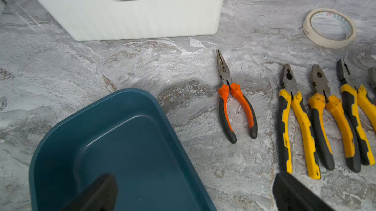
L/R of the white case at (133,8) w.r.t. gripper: Left.
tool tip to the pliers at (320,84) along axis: 20.4 centimeters.
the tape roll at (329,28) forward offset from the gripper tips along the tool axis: 32.5 centimeters.
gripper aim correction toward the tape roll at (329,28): Right 29.0 centimeters, up 2.0 centimeters.
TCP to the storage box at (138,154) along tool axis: 13.1 centimeters.
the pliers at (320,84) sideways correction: Right 21.4 centimeters.
